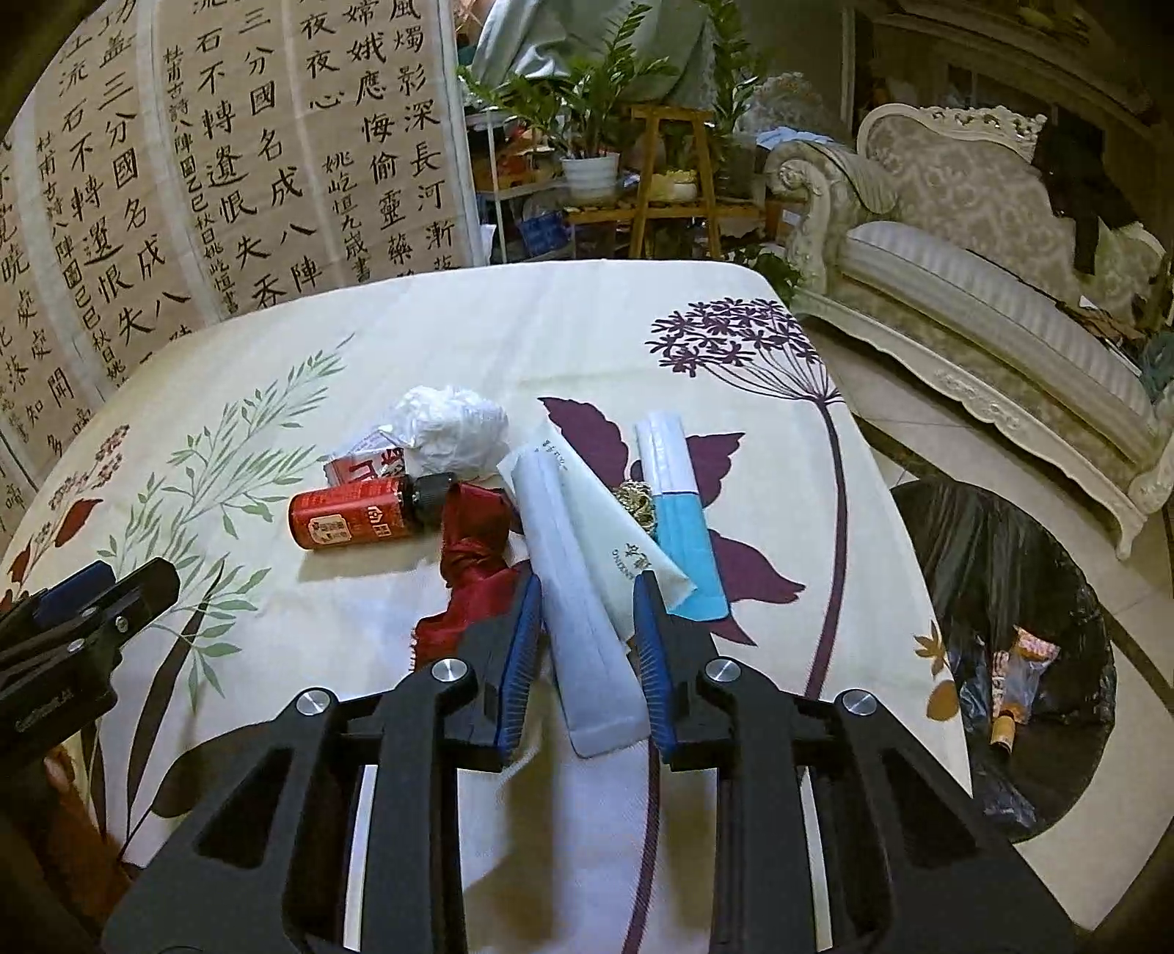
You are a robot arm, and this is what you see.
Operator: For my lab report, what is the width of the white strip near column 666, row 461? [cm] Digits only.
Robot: 1.9
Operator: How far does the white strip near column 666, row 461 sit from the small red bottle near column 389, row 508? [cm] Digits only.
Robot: 10.8
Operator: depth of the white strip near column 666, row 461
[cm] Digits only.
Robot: 17.7
